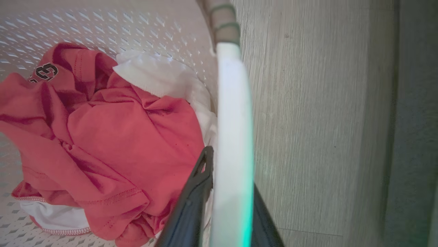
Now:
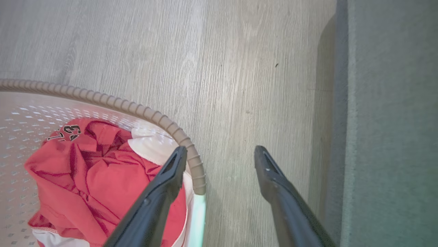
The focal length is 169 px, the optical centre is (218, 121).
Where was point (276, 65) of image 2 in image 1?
out of view
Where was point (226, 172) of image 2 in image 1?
[260, 108]
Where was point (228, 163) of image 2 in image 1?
[262, 98]
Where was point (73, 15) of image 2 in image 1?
out of view
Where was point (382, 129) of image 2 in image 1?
out of view
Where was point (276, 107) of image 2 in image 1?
[322, 30]
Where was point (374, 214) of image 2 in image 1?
out of view
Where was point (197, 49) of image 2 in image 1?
out of view
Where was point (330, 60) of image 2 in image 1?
out of view
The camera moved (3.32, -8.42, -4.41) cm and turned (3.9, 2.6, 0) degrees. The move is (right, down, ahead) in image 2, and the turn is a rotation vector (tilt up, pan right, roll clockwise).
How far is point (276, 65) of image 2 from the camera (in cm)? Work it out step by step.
Same point in image 1: out of view, so can't triangulate
Depth ≈ 29.3 cm
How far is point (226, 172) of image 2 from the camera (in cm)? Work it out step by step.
Same point in image 1: (260, 108)
Lens distortion: small
Corrected for the turn = (260, 108) rotated by (-3.9, -2.6, 0) degrees = (252, 120)
Shift in y = 120 - 172 = -52 px
Pixels from centre = 120 - 121 = -1 px
Depth = (focal length * move down - pixels from centre * move ahead) / shift = (169 * (-8.42) - (-1) * (-4.41)) / (-52) = (-1422.98 - 4.41) / (-52) = -1427.39 / (-52) = 27.4 cm
